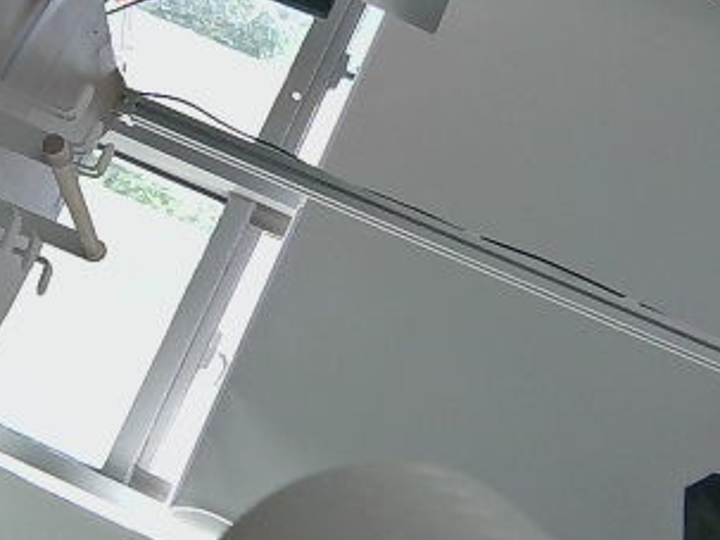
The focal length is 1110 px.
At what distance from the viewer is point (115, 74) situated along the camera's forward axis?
4.394ft

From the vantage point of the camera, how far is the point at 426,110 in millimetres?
2837

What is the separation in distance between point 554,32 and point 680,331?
1654mm

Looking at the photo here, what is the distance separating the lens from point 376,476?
308 millimetres

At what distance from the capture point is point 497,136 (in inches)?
111.49

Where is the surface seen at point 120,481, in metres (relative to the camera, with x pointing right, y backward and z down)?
(-0.572, -2.607, 0.507)

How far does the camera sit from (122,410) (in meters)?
2.717

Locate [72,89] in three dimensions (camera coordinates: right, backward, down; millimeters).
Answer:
(-319, -1200, -201)

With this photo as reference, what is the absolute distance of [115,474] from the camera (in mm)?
2628

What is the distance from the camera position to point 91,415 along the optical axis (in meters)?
2.708

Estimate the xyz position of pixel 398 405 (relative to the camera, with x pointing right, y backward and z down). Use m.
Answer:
(0.086, -2.585, 0.313)

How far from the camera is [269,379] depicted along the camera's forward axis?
8.456ft

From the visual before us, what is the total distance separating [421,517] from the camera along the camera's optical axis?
11.09 inches
